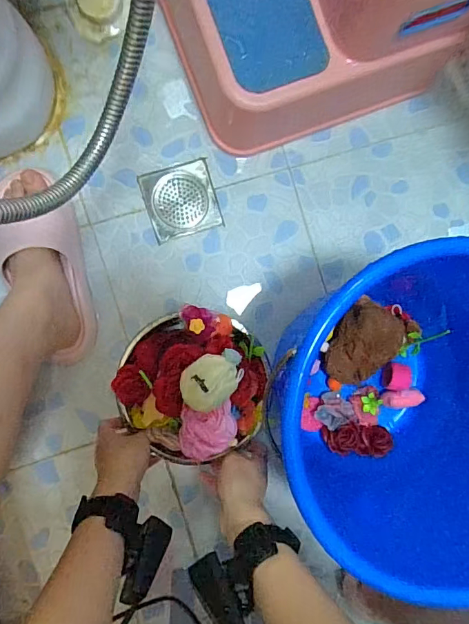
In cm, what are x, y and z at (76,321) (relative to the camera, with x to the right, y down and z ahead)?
(-21.7, 1.4, 59.6)

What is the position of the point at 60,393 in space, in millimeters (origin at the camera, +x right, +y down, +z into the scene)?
(-246, 116, 611)

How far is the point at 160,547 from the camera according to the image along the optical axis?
0.421m

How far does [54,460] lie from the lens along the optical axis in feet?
2.005

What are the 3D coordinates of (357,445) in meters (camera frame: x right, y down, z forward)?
(0.178, 0.193, 0.625)

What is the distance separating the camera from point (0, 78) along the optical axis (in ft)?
1.596

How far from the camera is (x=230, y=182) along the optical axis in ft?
2.074

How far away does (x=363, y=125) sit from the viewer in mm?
642

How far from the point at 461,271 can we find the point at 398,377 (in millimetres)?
176

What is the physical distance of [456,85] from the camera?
0.645m

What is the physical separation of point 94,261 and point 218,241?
0.180 meters

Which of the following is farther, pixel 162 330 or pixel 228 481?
pixel 162 330

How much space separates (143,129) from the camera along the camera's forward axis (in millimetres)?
622

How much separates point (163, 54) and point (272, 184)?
24.1 centimetres

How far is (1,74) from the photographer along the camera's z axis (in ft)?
1.590

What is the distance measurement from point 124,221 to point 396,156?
0.418 m

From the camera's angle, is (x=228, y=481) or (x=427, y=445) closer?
(x=228, y=481)

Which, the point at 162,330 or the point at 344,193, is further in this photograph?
the point at 344,193

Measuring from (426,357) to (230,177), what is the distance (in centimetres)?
38.0

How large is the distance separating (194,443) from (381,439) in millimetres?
292

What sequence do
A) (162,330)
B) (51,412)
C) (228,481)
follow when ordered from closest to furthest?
(228,481) < (162,330) < (51,412)

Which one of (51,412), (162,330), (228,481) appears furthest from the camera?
(51,412)

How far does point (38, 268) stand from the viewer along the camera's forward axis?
522 millimetres
